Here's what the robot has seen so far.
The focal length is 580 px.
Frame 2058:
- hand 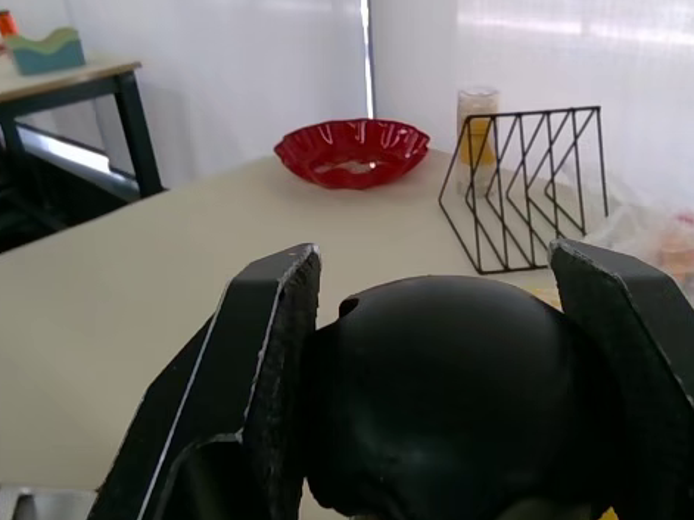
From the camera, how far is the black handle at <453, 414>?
6.6 centimetres
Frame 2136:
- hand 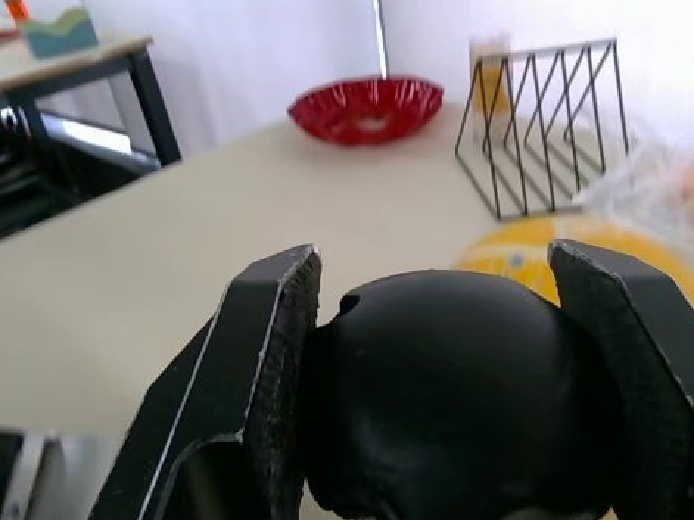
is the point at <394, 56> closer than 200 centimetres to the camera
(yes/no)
yes
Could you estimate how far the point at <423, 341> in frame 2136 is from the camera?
7.4 centimetres
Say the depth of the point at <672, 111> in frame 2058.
71.8 centimetres
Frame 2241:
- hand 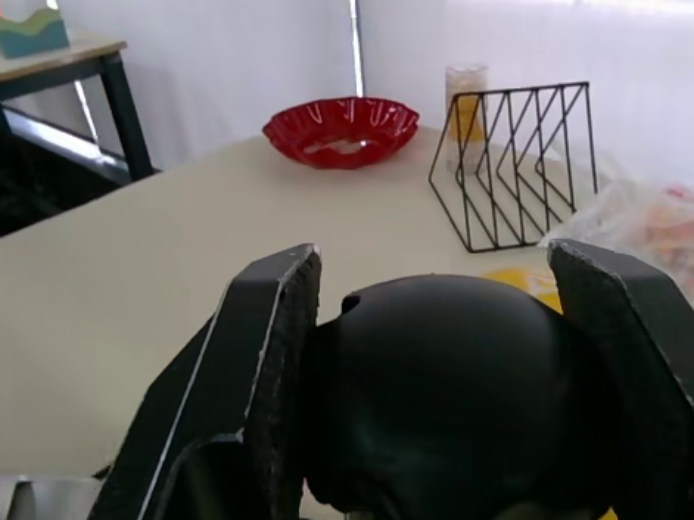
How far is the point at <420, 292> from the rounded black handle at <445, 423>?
2.2 centimetres
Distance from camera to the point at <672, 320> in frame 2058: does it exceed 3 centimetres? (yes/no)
yes
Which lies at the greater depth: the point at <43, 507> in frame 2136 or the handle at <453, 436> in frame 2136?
the point at <43, 507> in frame 2136
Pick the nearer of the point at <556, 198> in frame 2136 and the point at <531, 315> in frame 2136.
the point at <531, 315> in frame 2136
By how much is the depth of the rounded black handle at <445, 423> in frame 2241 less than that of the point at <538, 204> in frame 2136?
56.2 centimetres
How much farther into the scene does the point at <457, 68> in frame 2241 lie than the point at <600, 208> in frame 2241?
11.5 centimetres
